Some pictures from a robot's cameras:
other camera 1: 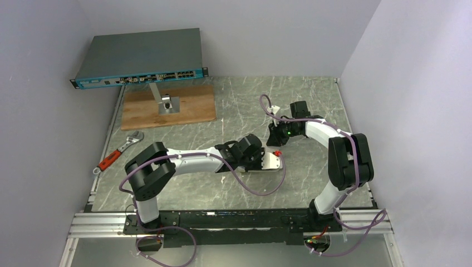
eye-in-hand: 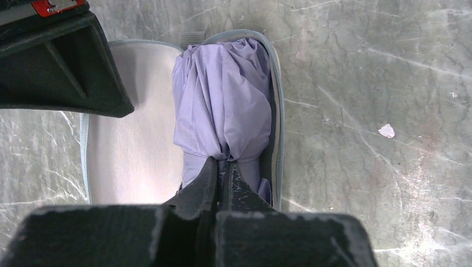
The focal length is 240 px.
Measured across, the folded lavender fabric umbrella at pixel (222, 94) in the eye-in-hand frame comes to 5.8 centimeters.
